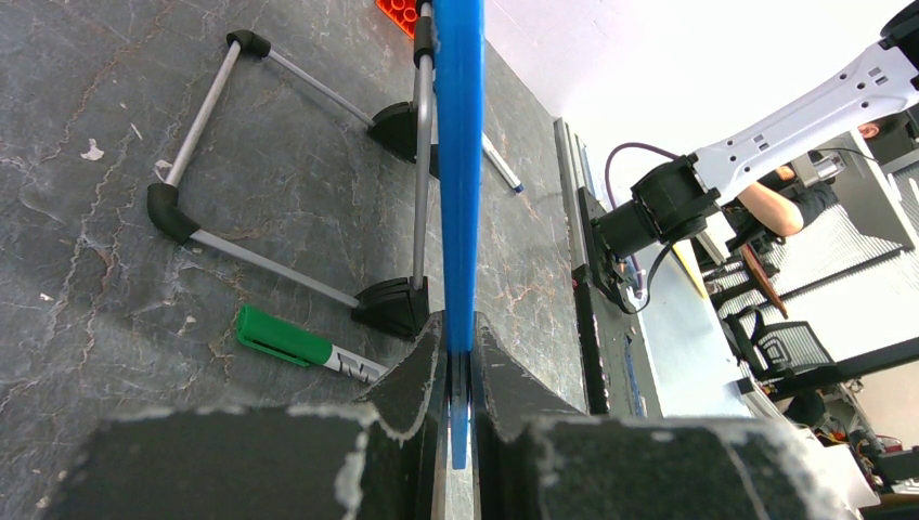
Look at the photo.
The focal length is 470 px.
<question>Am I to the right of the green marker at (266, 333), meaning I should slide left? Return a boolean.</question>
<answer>true</answer>
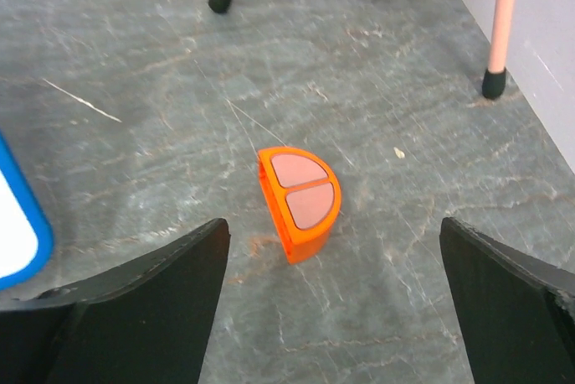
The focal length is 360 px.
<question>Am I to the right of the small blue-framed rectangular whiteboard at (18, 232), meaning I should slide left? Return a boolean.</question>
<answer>true</answer>
